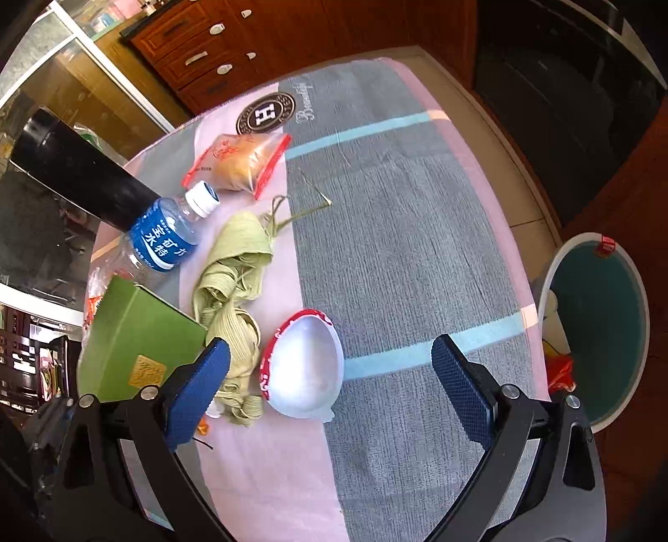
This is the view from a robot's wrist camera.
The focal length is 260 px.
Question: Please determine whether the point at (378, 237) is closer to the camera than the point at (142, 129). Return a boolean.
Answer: true

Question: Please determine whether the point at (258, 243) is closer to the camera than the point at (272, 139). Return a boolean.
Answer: true

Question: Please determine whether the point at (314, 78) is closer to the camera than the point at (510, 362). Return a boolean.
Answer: false

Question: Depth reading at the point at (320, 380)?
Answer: 156 millimeters

